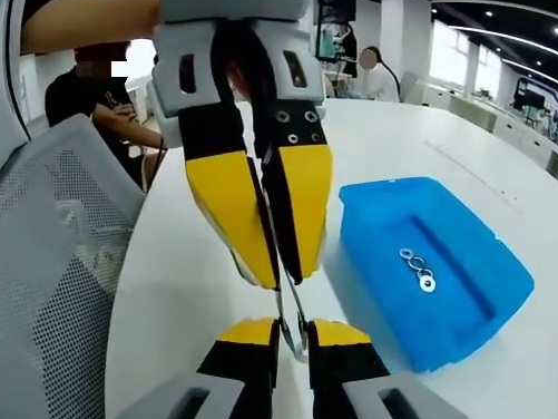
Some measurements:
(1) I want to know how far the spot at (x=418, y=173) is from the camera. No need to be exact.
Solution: 34cm.
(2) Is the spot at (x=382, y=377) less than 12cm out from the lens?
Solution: Yes.
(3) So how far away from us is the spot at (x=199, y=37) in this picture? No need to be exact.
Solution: 8cm.
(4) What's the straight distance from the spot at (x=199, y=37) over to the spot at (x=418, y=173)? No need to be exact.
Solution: 37cm.
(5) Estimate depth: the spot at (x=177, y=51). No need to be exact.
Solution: 8cm.
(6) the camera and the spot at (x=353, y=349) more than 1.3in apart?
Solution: Yes.
